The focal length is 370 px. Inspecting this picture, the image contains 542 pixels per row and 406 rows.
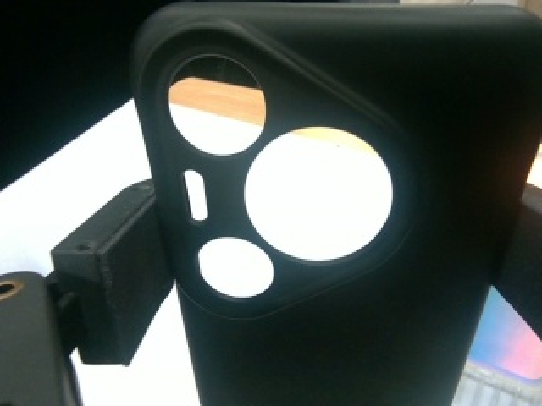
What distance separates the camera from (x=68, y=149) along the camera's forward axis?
0.58 m

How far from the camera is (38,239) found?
451 millimetres

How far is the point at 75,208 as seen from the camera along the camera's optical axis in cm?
47.4

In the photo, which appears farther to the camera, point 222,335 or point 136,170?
point 136,170

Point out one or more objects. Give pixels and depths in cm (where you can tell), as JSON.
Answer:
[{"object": "phone", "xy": [515, 337], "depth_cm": 24.1}, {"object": "case", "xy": [348, 210]}]

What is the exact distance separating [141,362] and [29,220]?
27.9 centimetres

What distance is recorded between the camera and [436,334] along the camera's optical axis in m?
0.08

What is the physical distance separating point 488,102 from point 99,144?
58.8 cm

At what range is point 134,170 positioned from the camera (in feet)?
1.64

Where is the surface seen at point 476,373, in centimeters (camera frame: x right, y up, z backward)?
(13.7, -11.4, -23.4)

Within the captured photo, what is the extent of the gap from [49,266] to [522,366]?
1.460 ft

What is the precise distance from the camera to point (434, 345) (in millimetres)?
85

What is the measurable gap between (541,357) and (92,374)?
0.34 m

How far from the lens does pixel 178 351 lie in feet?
1.00

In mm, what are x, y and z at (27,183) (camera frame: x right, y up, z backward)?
(-338, 27, -539)

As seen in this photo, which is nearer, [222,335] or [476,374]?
[222,335]

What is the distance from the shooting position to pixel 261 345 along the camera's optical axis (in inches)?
3.49
